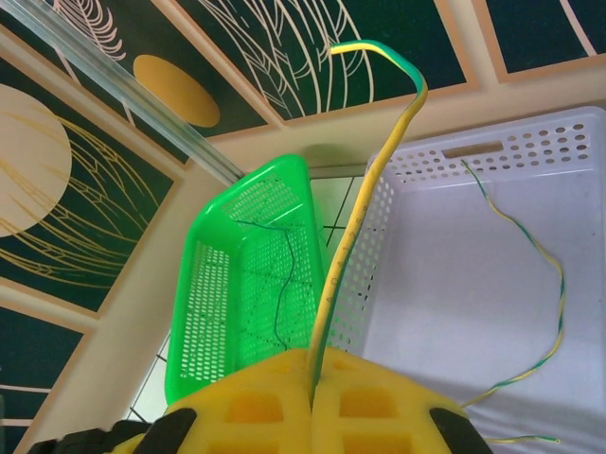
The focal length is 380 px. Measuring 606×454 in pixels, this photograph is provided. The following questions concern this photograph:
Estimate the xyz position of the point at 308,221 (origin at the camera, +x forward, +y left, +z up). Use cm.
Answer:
(49.6, -0.7, 1.2)

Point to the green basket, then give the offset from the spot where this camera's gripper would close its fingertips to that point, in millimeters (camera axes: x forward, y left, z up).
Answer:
(227,284), offset (575, 136, -61)

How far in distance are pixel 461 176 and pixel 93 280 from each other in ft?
2.188

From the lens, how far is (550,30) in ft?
1.128

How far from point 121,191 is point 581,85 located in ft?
2.432

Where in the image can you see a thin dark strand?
(293, 256)

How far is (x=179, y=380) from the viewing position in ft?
1.668

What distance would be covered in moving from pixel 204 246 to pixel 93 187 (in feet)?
0.803

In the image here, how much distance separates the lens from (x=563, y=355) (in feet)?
1.107

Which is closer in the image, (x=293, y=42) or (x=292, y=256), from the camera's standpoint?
(x=293, y=42)

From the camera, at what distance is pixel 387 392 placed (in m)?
0.069

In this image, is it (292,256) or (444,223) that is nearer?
(444,223)

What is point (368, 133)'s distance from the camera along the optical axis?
22.95 inches

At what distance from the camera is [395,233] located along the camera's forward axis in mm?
520

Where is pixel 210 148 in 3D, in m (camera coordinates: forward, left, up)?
(0.837, 0.206, 0.186)

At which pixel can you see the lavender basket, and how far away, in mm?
(529, 142), 404 mm

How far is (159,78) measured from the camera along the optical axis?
0.671m

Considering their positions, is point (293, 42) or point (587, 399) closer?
point (587, 399)

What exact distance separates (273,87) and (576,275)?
0.462 m

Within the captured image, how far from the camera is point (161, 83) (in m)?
0.689
